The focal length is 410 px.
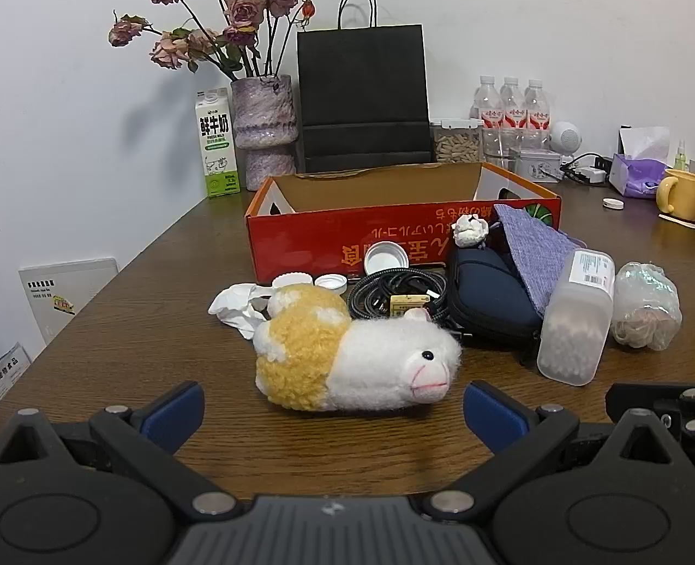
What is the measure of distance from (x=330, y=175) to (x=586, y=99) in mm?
742

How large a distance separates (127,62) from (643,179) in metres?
1.213

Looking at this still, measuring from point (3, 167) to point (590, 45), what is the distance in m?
1.700

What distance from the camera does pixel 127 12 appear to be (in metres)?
0.737

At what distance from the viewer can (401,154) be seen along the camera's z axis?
0.796 metres

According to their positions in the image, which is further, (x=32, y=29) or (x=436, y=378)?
(x=32, y=29)

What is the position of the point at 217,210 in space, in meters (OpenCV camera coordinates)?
(-0.240, -0.134, 0.723)

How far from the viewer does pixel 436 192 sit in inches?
24.07

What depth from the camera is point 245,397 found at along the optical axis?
259 mm

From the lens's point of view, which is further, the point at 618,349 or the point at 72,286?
the point at 72,286

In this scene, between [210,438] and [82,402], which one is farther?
[82,402]

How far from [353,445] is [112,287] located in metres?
0.377

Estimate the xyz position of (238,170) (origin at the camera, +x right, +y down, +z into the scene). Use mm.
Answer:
(-241, -249, 862)

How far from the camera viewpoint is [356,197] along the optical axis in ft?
1.990

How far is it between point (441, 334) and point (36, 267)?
1.304 m

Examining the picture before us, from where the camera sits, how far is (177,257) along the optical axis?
0.512 m

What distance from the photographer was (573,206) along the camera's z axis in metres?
0.621

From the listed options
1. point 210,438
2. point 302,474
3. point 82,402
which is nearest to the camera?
point 302,474

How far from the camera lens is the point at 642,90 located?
80.0cm

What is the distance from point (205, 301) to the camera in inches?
15.37

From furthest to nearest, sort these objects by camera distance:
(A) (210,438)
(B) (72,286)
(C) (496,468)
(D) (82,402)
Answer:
(B) (72,286) → (D) (82,402) → (A) (210,438) → (C) (496,468)

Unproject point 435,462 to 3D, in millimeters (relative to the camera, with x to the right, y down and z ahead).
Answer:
(47, 96, 200)

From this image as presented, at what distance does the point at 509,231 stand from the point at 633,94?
901mm
